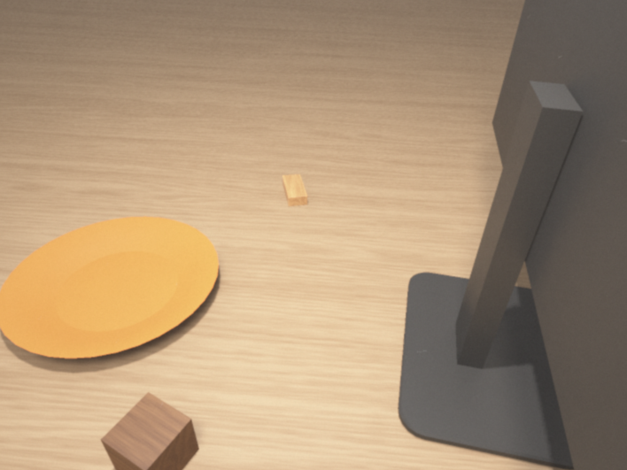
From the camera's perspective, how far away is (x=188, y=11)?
1.808m

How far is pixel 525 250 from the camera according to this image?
0.355 metres

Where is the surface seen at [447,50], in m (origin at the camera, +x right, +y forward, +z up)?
(0.438, 1.439, 0.601)

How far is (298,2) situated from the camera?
6.669 ft

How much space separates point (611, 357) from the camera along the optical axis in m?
0.210

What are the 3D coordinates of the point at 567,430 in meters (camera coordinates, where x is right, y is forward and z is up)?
(0.141, 0.245, -0.108)

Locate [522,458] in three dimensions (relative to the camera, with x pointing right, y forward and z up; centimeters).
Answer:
(17.9, 38.1, -19.2)

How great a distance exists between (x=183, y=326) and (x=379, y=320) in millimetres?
218

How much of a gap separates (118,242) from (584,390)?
549 mm

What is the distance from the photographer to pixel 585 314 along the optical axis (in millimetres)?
243

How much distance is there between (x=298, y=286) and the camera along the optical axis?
1.812 feet

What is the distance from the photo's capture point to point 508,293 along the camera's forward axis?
384 millimetres

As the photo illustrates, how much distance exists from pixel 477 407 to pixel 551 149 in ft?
0.807

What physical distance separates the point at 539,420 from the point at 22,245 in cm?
64.3

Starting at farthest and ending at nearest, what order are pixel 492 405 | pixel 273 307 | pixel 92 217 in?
pixel 92 217, pixel 273 307, pixel 492 405

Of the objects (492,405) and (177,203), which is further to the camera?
(177,203)

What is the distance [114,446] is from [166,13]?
70.71 inches

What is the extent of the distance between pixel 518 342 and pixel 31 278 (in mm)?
554

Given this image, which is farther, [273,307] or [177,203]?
[177,203]

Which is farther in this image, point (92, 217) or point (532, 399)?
point (92, 217)

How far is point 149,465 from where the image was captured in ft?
1.093

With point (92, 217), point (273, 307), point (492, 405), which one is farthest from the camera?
point (92, 217)

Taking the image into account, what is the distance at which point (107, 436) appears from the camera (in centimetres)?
35.0
